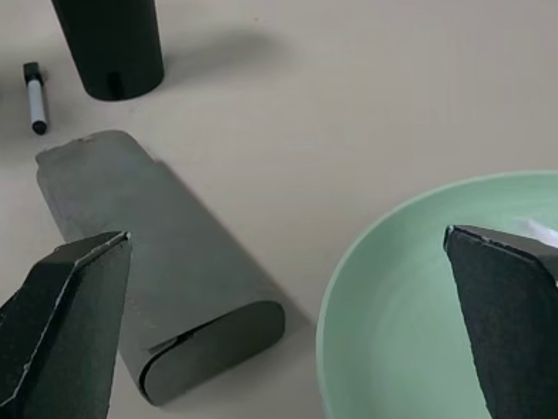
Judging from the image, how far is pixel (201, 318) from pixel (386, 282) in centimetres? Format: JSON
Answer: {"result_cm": 7.0}
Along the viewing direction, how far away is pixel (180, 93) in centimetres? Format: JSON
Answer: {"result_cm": 37.6}
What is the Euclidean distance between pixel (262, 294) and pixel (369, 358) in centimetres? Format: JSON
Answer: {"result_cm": 4.2}
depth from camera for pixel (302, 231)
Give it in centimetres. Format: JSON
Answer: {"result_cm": 26.4}
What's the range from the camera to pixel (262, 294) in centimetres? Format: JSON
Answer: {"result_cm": 19.9}
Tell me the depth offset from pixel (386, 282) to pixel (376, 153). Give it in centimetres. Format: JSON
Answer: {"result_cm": 9.4}
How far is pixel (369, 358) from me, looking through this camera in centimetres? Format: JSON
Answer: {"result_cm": 19.4}
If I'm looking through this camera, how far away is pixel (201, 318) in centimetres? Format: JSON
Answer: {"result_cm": 19.1}
